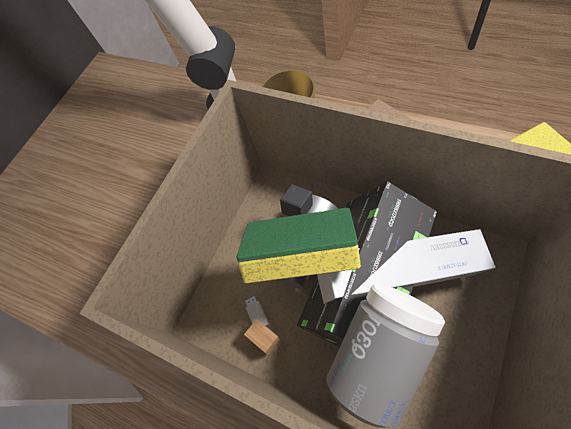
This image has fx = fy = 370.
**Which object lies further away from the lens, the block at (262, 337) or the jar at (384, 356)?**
The block.

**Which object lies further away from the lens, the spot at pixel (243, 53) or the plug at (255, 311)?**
The spot at pixel (243, 53).

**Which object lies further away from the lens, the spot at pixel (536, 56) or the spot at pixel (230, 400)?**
The spot at pixel (536, 56).

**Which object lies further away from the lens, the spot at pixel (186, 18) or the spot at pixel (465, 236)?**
The spot at pixel (186, 18).

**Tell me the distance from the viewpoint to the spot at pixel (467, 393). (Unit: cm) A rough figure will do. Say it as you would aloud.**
Forty centimetres.

